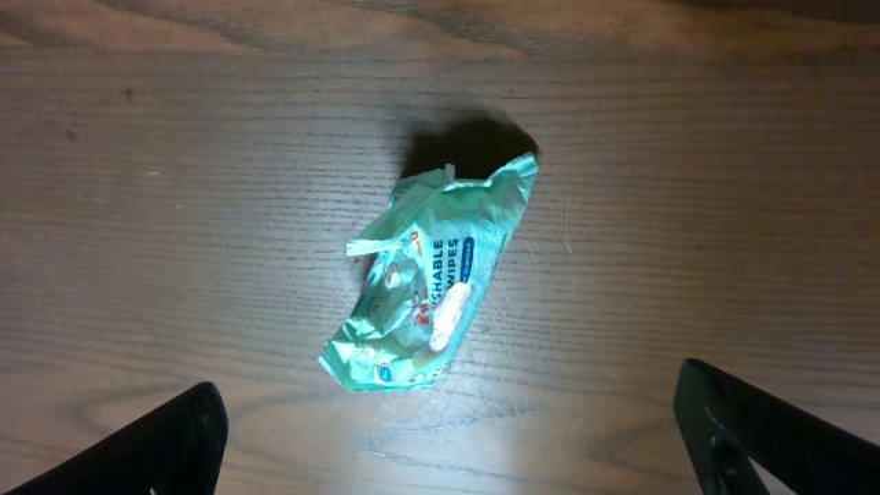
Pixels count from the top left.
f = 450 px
<question>Depth of the green packet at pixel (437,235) from the viewer?</question>
<answer>about 0.155 metres</answer>
